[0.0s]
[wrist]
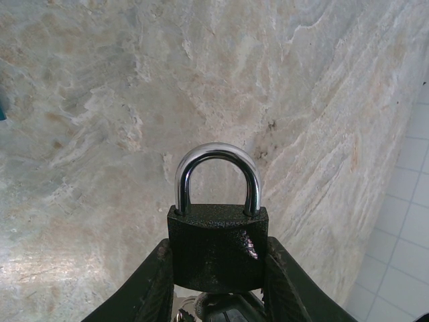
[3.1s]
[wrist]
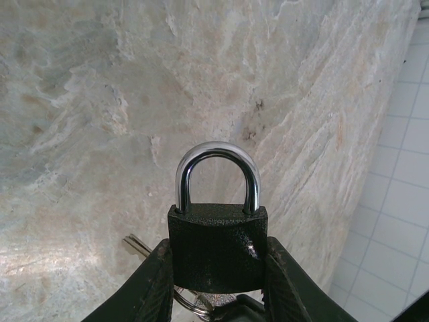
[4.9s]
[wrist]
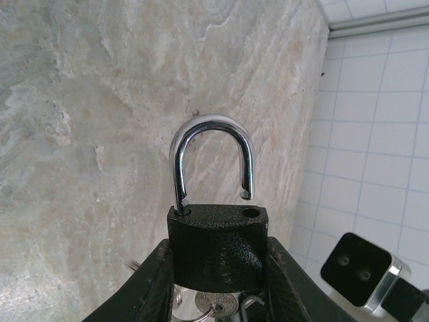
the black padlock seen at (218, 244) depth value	8.4 cm
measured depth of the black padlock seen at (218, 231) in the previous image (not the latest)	8.5 cm
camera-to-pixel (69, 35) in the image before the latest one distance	15.3 cm
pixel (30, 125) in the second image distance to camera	15.1 cm
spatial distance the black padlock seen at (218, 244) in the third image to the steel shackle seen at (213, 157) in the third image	26.4 cm
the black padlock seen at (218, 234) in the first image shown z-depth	8.7 cm
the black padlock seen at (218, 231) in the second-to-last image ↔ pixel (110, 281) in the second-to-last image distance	16.8 cm
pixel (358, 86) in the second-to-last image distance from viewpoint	41.3 cm
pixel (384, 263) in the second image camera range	56.1 cm
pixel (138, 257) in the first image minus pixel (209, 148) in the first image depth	12.7 cm
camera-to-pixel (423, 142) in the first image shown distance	55.6 cm
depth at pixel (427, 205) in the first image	53.1 cm
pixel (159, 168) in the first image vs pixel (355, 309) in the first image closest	pixel (159, 168) in the first image
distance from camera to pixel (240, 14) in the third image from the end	22.4 cm
